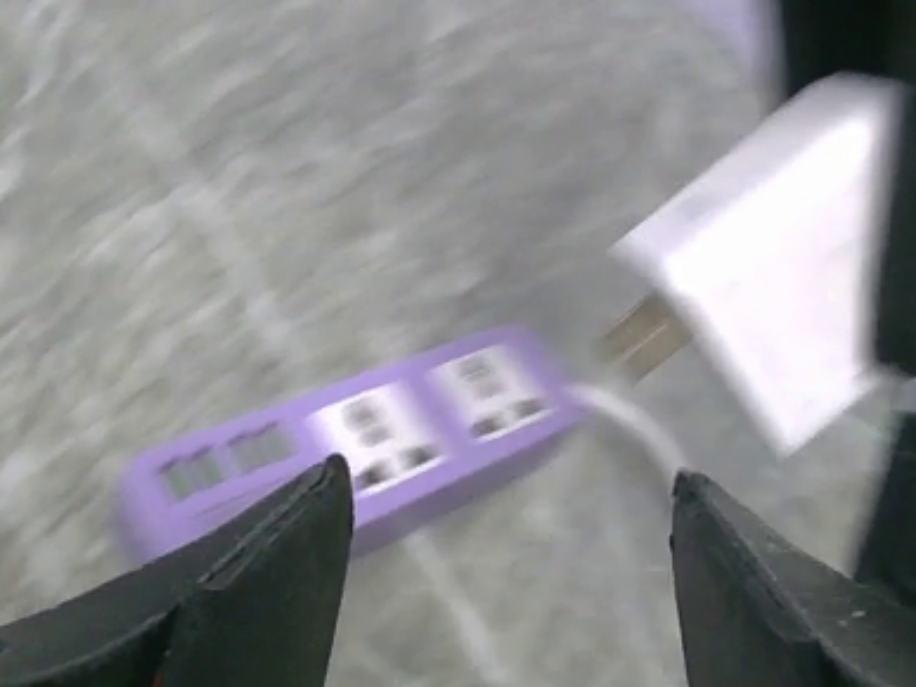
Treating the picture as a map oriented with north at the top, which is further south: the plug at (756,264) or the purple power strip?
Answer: The purple power strip.
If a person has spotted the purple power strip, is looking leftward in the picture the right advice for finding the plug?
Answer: No.
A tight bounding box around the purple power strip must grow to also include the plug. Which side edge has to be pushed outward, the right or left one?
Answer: Right.
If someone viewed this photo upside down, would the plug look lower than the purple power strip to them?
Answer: Yes.
